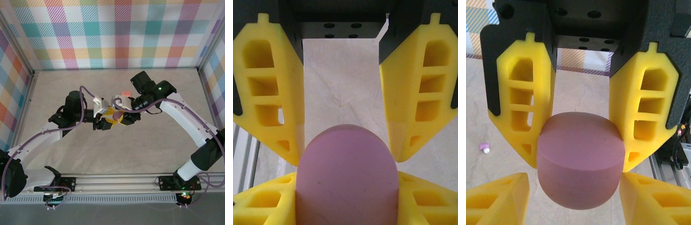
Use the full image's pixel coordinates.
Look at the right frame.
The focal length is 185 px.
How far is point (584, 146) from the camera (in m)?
0.08
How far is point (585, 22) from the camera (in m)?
0.10
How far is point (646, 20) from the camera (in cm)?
7.0
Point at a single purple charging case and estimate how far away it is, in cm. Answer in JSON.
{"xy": [580, 178], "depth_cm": 6.8}
